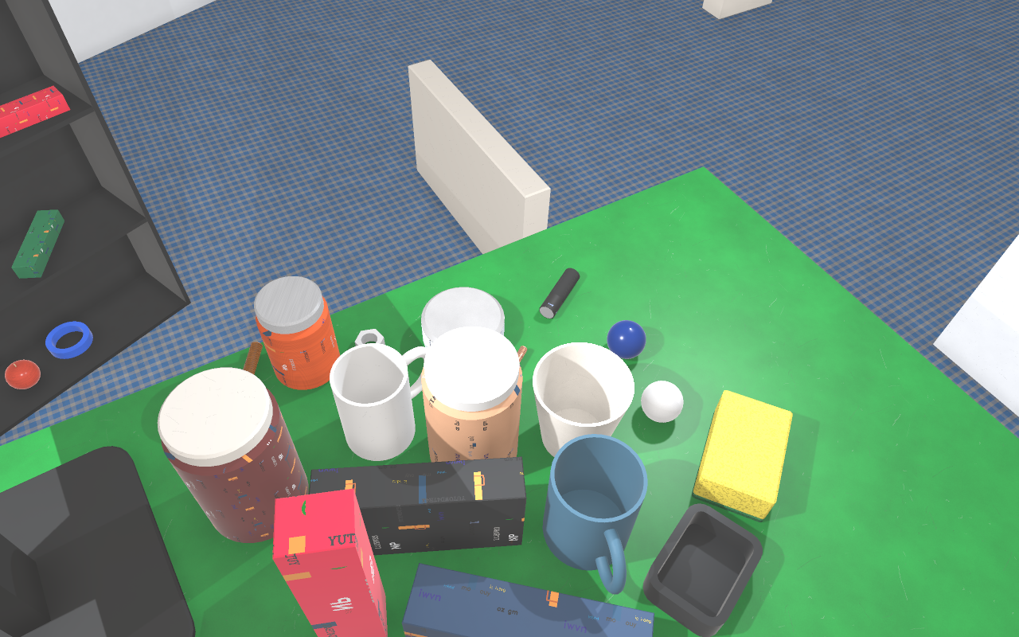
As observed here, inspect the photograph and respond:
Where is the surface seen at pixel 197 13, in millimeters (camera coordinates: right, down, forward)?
(-1281, -1248, 2994)

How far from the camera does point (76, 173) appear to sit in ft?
5.77

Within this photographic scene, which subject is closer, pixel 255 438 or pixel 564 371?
pixel 255 438

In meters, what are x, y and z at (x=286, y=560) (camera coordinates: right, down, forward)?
(-0.130, 0.141, 0.425)

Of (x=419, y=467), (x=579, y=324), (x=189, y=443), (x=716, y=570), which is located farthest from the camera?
(x=579, y=324)

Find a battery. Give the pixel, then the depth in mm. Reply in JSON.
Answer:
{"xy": [559, 293], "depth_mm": 788}

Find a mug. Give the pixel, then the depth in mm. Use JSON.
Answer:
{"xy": [595, 492], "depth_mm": 656}

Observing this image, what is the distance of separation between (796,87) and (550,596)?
2685mm

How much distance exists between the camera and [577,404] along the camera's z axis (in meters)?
0.71

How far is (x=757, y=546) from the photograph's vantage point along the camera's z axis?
0.60m

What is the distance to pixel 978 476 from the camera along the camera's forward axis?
68.1cm

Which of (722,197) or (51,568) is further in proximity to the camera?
(722,197)

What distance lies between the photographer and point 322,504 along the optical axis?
441mm

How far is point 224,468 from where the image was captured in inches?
20.58

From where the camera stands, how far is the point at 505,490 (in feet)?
1.83

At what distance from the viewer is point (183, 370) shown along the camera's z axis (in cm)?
187.2

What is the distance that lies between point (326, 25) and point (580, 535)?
9.411 ft

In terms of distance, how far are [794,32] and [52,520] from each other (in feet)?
10.46

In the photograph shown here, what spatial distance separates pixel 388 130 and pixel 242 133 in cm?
49.5
